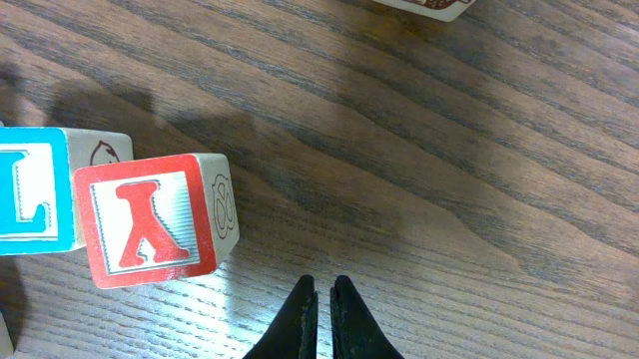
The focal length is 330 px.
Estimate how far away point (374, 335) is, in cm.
6.4
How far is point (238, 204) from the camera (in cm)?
10.8
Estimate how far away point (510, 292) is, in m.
0.117
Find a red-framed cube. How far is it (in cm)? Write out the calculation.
Position in the image: (156, 202)
Edges: (149, 159), (167, 279)
Span in the image = sqrt((167 - 149)^2 + (279 - 159)^2) = 121 px
True span ≈ 2.9 cm
Distance from the camera = focal length * true span / span in the image = 330 * 2.9 / 121 = 7.9 cm
